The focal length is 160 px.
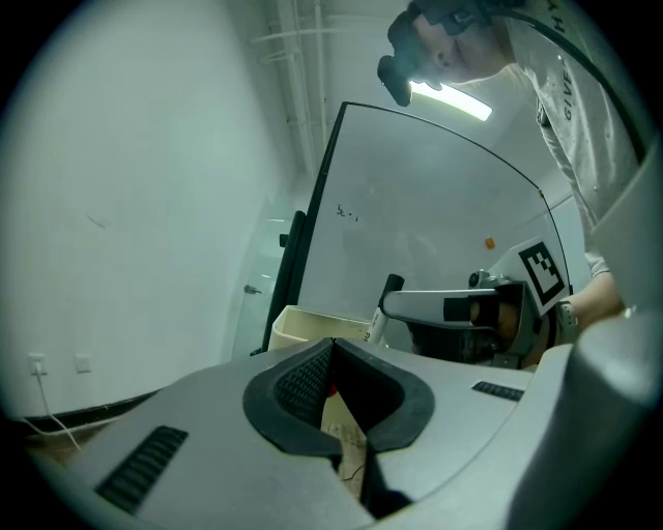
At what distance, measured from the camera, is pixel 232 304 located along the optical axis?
1.515 m

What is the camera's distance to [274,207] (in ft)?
7.155

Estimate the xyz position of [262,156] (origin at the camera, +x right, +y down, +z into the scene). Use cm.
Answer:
(-88.8, -136.8, 167.7)

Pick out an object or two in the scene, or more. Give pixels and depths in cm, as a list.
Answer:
- marker (378,326): 14.5 cm
- cream bin (311,323): 19.4 cm

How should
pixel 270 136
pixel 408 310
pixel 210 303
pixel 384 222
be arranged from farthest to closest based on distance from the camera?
pixel 270 136 → pixel 210 303 → pixel 384 222 → pixel 408 310

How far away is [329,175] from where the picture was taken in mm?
328

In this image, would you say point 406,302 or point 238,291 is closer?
point 406,302

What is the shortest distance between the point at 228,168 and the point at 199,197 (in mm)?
447

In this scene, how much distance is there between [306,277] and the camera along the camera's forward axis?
0.865 ft

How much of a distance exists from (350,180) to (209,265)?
57.38 inches

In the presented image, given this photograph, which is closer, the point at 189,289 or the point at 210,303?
the point at 189,289

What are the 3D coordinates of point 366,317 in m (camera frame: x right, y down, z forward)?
(0.057, 0.091, 0.253)

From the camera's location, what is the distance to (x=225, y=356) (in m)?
1.374

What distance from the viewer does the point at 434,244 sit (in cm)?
29.9

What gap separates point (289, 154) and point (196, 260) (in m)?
2.313

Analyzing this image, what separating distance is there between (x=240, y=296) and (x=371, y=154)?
6.090 ft

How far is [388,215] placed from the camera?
1.014 ft

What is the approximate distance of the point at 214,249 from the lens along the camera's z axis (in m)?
1.250
